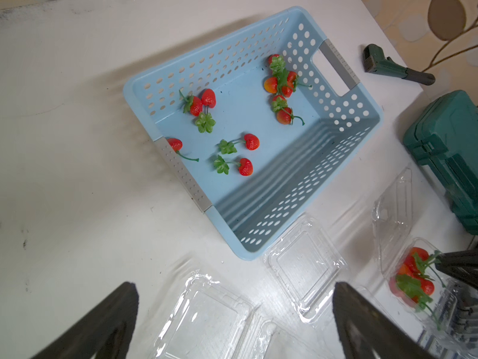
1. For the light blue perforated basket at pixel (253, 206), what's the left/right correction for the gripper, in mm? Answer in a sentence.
To be in line with the light blue perforated basket at pixel (253, 206), the fingertips should slide 26 millimeters to the right.
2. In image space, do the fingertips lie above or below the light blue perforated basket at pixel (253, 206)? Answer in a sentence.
The fingertips appear below the light blue perforated basket at pixel (253, 206) in the photo.
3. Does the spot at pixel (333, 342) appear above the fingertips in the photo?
No.
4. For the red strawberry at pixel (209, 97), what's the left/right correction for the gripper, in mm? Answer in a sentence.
To be in line with the red strawberry at pixel (209, 97), the fingertips should slide 39 millimeters to the left.
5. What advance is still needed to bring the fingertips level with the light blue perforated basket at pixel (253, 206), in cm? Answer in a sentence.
The along-axis distance from the fingertips to the light blue perforated basket at pixel (253, 206) works out to 18.1 centimeters.
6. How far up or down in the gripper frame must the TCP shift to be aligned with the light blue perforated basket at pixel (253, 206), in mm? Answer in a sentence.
The TCP, moving up or down in the gripper's frame to center on the light blue perforated basket at pixel (253, 206), needs to go 78 millimeters down.
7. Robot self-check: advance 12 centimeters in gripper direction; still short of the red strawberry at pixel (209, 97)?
Yes.
